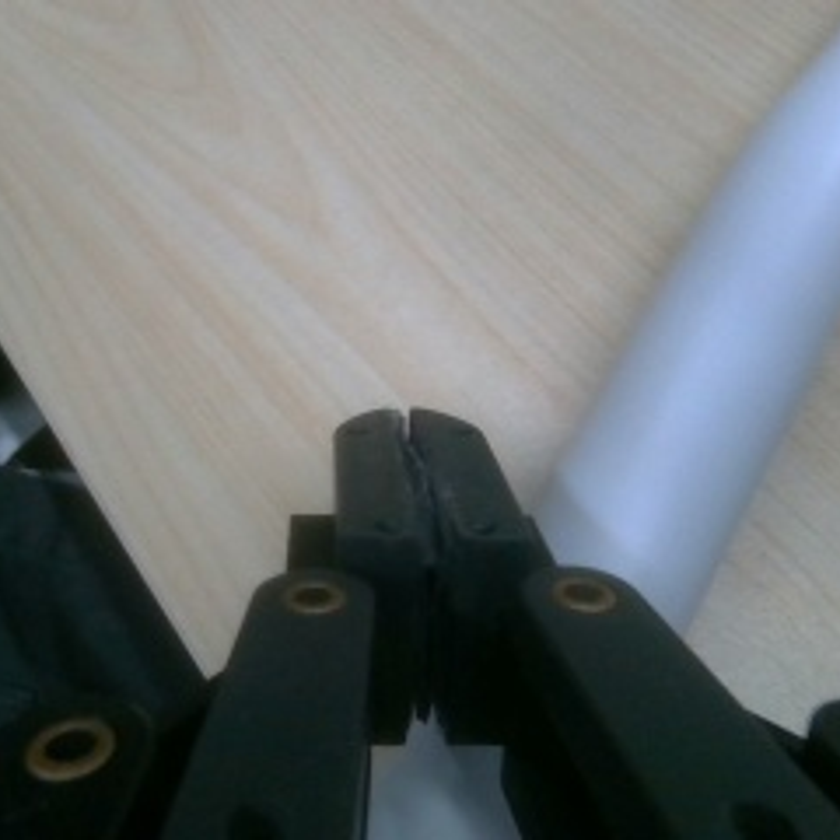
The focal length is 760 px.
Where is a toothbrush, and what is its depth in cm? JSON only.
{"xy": [663, 460], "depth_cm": 9.3}
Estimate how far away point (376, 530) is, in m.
0.077
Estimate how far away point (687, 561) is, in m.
0.091
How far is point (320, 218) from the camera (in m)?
0.149
